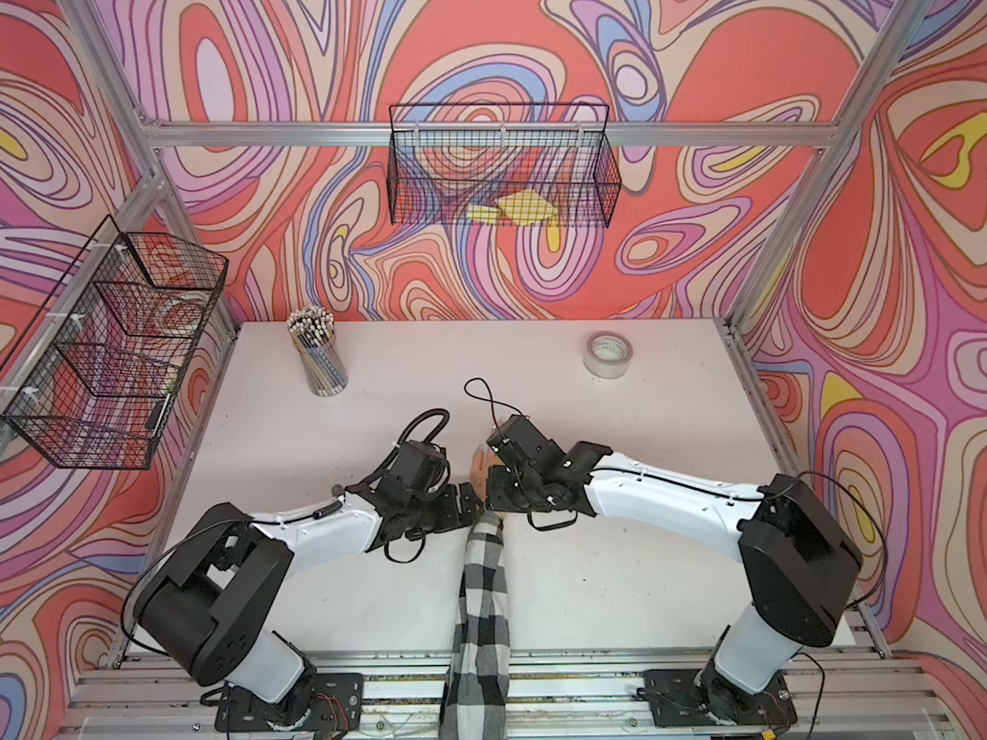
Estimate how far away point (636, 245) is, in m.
1.123
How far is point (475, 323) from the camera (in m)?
1.263
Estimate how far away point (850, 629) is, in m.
0.820
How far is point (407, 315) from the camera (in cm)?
125.6
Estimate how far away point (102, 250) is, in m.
0.798
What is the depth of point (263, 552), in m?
0.461
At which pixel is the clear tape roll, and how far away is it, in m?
(608, 354), 1.162 m
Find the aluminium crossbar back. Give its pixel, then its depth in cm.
(154, 133), 89.5 cm
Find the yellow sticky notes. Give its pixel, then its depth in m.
(527, 208), 0.931 m
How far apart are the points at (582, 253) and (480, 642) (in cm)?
78.7
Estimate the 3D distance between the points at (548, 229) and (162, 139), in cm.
72.0
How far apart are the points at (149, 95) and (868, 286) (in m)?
1.225
